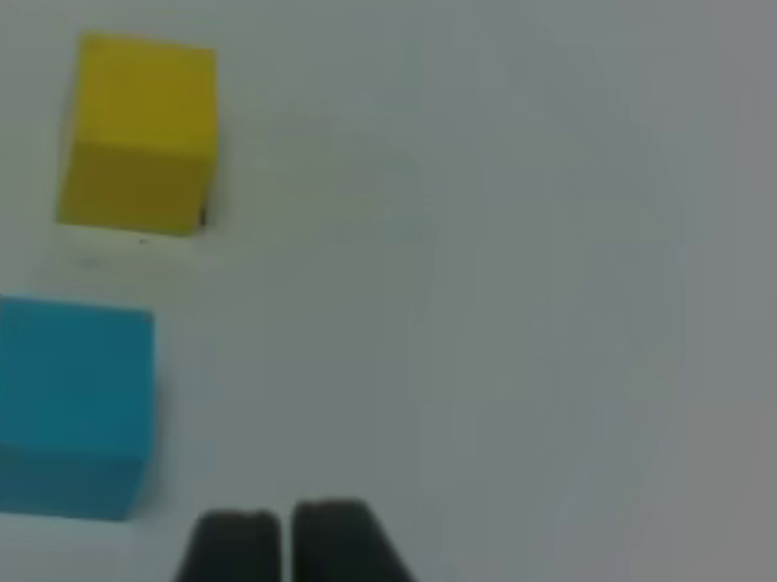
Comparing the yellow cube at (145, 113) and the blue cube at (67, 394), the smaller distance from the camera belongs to the blue cube.
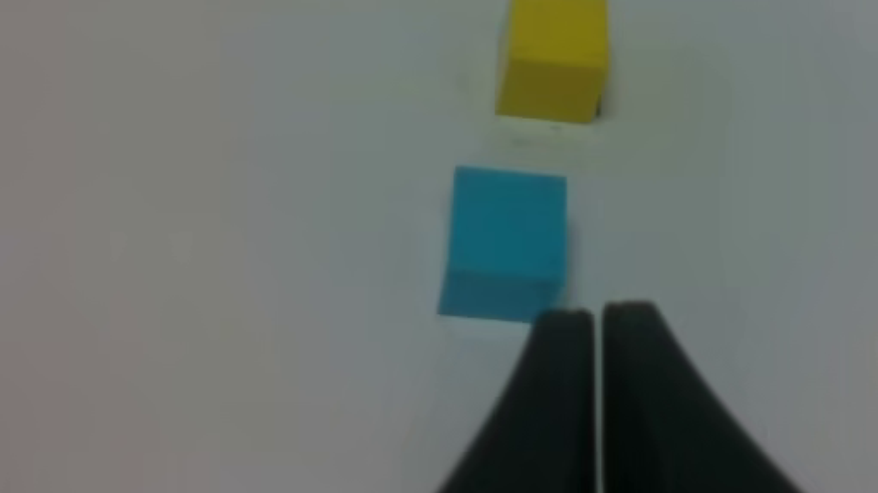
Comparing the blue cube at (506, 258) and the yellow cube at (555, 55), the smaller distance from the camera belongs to the blue cube.
